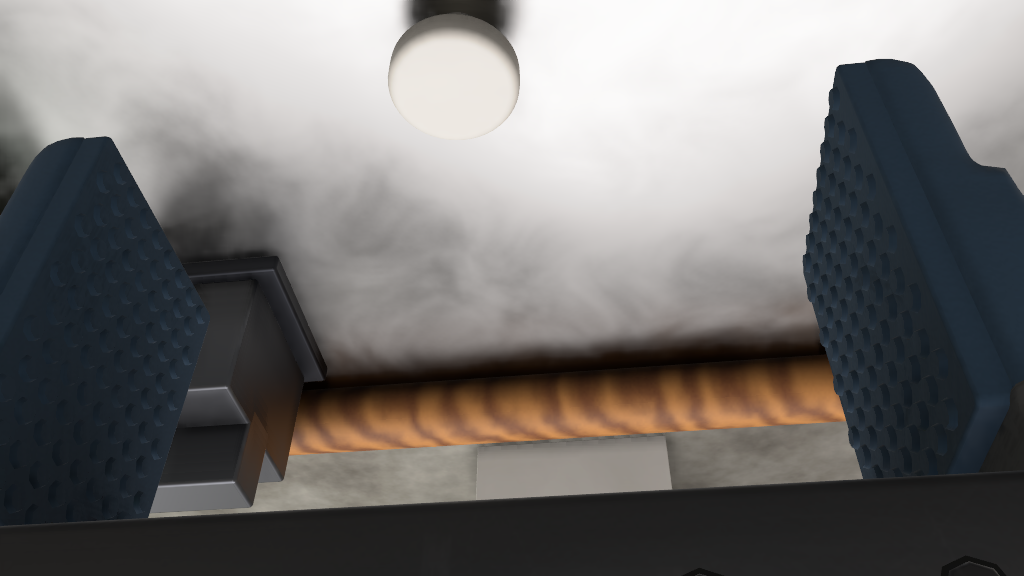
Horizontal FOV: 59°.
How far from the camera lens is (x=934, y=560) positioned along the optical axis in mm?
61

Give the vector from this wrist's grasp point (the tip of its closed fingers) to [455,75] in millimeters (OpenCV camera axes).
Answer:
(-16, -64, 191)

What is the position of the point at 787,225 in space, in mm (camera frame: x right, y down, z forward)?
(128, -29, 420)

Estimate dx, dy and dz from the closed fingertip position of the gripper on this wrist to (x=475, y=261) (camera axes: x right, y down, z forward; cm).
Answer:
(-1.3, -0.1, 30.8)

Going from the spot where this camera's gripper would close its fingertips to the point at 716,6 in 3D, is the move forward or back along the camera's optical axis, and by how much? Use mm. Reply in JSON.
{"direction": "forward", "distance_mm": 208}

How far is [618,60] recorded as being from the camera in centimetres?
35.6

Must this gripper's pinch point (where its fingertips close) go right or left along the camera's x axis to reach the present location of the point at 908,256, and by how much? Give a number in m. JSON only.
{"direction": "right", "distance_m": 0.045}

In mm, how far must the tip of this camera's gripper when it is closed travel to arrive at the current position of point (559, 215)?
287

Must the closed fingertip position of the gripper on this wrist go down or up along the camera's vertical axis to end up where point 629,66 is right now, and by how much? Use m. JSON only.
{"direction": "up", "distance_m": 0.076}

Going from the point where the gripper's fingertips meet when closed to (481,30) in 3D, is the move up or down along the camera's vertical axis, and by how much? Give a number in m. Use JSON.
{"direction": "up", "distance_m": 0.078}

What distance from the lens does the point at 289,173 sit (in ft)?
1.309

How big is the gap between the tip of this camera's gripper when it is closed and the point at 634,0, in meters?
0.232

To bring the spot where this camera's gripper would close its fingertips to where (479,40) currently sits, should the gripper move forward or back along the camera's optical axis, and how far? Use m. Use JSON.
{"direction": "forward", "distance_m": 0.181}

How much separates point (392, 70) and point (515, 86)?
4.4 cm

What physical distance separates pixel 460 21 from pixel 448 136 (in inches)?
1.77

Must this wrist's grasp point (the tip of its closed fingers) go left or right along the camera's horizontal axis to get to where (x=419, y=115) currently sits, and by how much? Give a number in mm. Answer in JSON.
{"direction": "left", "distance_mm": 30}

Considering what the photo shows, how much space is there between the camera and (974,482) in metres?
0.065

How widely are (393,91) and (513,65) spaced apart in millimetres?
45

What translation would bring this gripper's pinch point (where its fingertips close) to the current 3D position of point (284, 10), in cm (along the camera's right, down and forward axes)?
(-8.1, -9.3, 21.0)

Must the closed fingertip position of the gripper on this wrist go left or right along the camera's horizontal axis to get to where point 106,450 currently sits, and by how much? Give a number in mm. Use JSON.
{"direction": "left", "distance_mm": 46}
